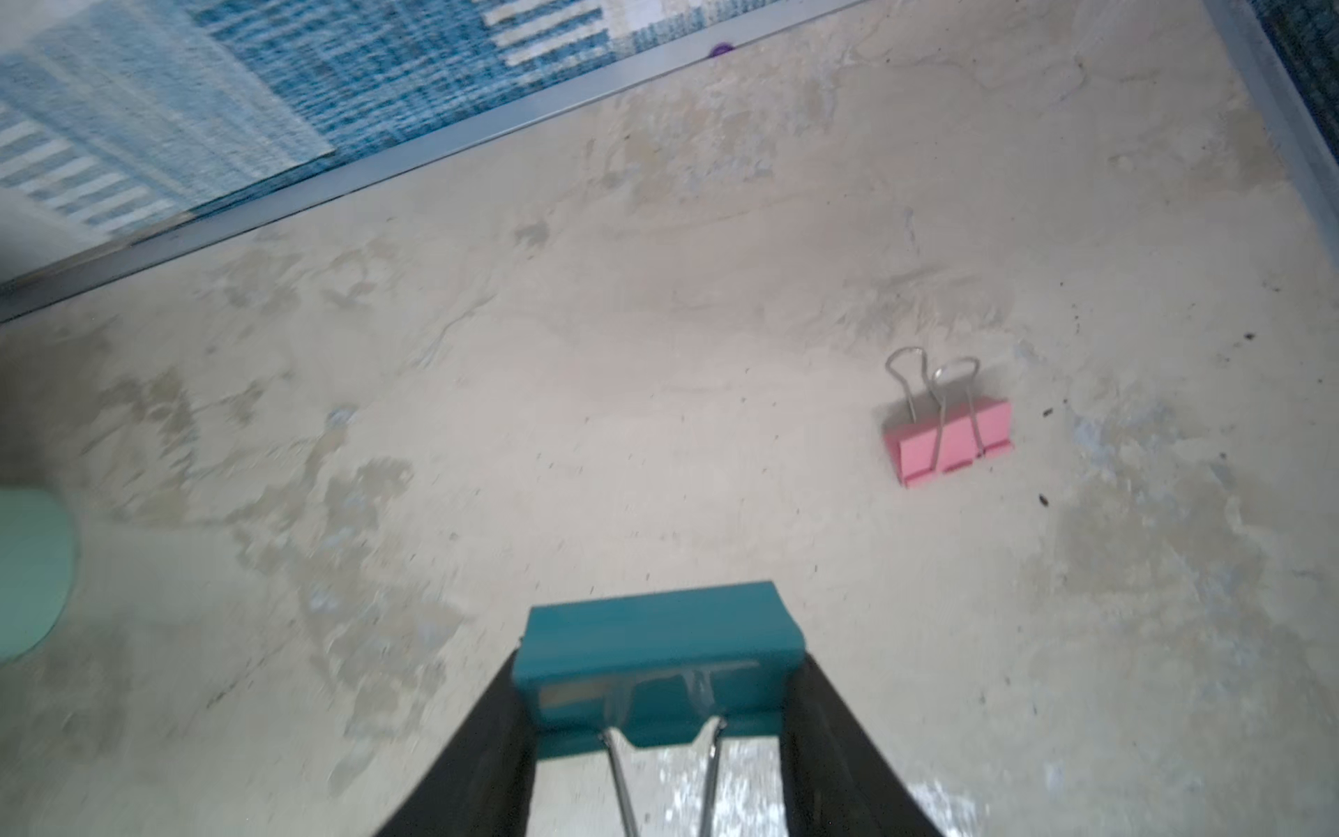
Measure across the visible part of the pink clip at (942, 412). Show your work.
Physical span ≈ 5.8 cm
Edge pixels: (919, 348), (963, 466)
Span in pixels = √((963 - 919)² + (466 - 348)²) = 126 px
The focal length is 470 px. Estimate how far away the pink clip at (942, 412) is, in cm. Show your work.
Depth = focal length · physical span / span in pixels = 470 · 5.8 / 126 = 21.6 cm
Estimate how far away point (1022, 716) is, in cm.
21.1
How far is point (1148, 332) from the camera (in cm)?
22.4
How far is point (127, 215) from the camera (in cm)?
35.3
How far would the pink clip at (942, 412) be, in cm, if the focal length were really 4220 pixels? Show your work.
Depth = focal length · physical span / span in pixels = 4220 · 5.8 / 126 = 194.3 cm
